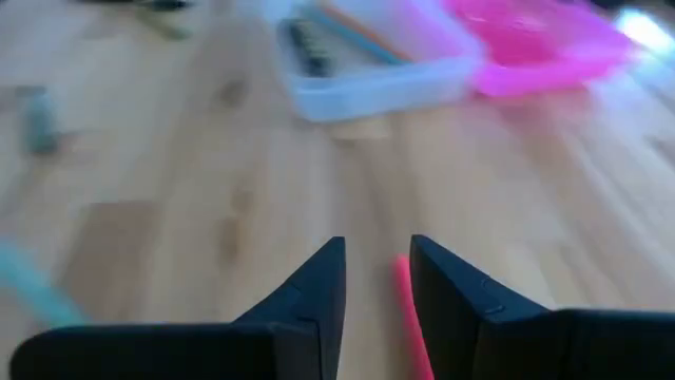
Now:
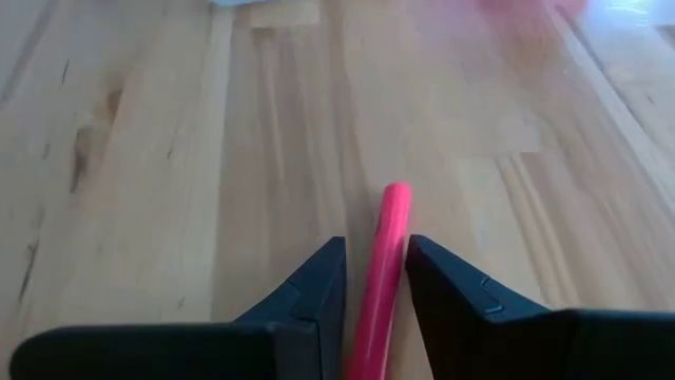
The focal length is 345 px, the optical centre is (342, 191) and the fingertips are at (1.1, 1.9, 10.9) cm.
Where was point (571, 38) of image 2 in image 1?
[582, 151]
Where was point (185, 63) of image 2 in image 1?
[293, 168]
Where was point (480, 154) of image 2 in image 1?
[521, 242]
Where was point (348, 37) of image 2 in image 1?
[411, 147]
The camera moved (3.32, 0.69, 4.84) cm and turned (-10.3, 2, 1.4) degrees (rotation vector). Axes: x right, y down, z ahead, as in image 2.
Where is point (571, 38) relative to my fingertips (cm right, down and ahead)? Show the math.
In image 1: (582, 151)
Lens distortion: small
Corrected for the turn = (582, 151) rotated by (10.3, -2, -1.4) degrees = (572, 82)
Shift in y = 82 − 38 = 44 px
Pixels from centre = 82 − 191 = -109 px
Depth = (focal length × move down − pixels from centre × move ahead) ÷ shift = (345 × 0.69 − (-109) × 4.84) ÷ 44 = (238.05 − (-527.56)) ÷ 44 = 765.61 ÷ 44 = 17.4 cm
Right of the camera ≈ 11.7 cm
Down from the camera ≈ -7.8 cm
Offset = (right, down, depth) − fingertips = (11.7, -7.8, 17.4) − (1.1, 1.9, 10.9) = (10.6, -9.7, 6.5) cm
Is that point where the fingertips would close? no
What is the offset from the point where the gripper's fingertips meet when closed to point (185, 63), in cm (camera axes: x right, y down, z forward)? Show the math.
In image 1: (293, 168)
Lens distortion: small
Corrected for the turn = (293, 168) rotated by (10.3, -2, -1.4) degrees = (278, 105)
Shift in x = 278 − 185 = 93 px
Pixels from centre = 278 − 342 = -64 px
Depth = (focal length × move right − pixels from centre × move ahead) ÷ shift = (345 × 3.32 − (-64) × 4.84) ÷ 93 = (1145.4 − (-309.76)) ÷ 93 = 1455.16 ÷ 93 = 15.6 cm
Right of the camera = (x − centre x) × depth ÷ focal length = (185 − 342) × 15.6 ÷ 345 = -7.1 cm
Down from the camera = (y − centre y) × depth ÷ focal length = (63 − 191) × 15.6 ÷ 345 = -5.8 cm
Offset = (right, down, depth) − fingertips = (-7.1, -5.8, 15.6) − (1.1, 1.9, 10.9) = (-8.2, -7.7, 4.7) cm
Is that point where the fingertips would close? no
